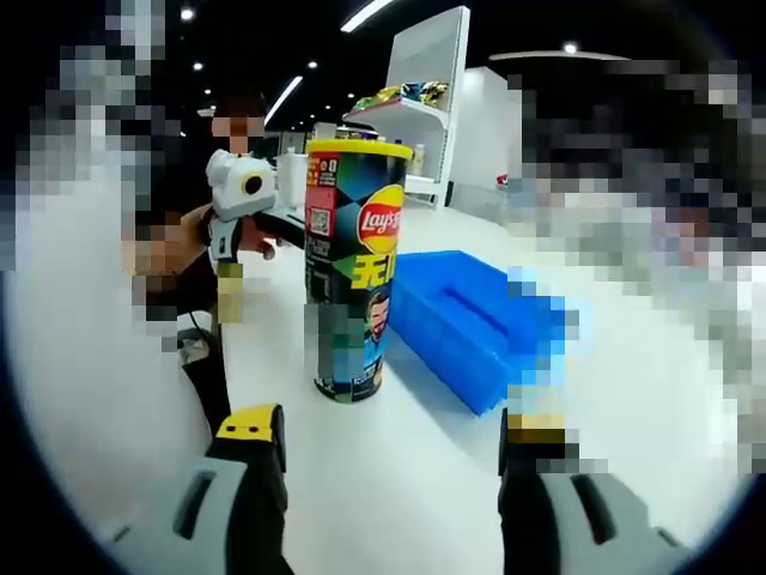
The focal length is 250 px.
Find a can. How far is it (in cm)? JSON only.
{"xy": [354, 179], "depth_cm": 12.5}
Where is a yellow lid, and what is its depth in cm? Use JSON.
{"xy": [357, 146], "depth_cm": 11.6}
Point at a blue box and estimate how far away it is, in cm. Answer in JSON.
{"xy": [476, 324], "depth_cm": 34.9}
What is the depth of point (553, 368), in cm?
27.3
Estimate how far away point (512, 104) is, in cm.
227.9
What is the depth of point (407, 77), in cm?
118.8
